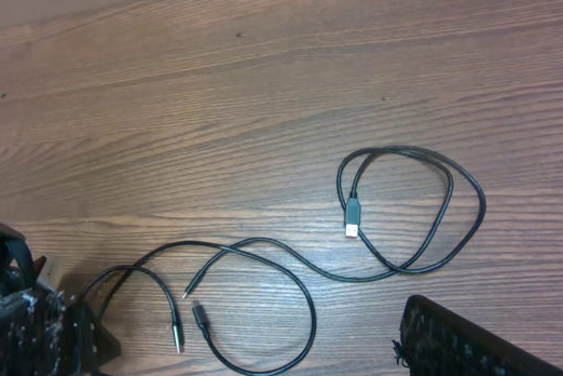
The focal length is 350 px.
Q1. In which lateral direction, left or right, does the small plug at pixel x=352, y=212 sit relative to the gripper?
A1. Right

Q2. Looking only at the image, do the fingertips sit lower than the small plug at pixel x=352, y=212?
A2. Yes

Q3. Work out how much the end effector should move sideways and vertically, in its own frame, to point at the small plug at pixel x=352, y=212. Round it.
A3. 0.13 metres to the right, 0.11 metres down

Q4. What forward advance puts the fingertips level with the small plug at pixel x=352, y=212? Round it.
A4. 0.26 metres

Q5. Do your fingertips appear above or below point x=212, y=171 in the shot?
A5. Below

